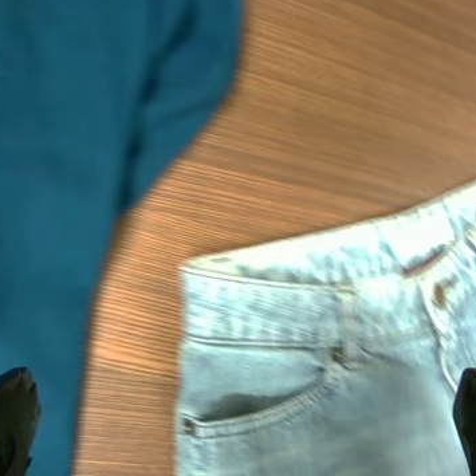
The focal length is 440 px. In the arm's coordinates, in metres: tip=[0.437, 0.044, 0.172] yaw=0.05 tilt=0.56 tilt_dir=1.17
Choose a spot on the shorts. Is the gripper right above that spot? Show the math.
Shorts: pixel (343, 317)
Where the gripper would land: (171, 301)
Gap right in the picture ≈ 0.119 m
Gap up in the picture ≈ -0.014 m
Picture right, in the arm's axes = (cos(yaw), sin(yaw)) = (cos(0.05), sin(0.05)) = (0.999, 0.050)
Picture up, in the arm's axes = (-sin(yaw), cos(yaw)) = (-0.050, 0.999)
Move = gap right · picture right + gap up · picture up = 0.119 · (0.999, 0.050) + (-0.014) · (-0.050, 0.999) = (0.120, -0.008) m
Target = tip + move = (0.437, 0.044) + (0.120, -0.008) = (0.557, 0.036) m
Length of the move = √(0.120² + (-0.008)²) = 0.120 m
Lined up (within 0.02 m)? 0.120 ≥ 0.02, so no
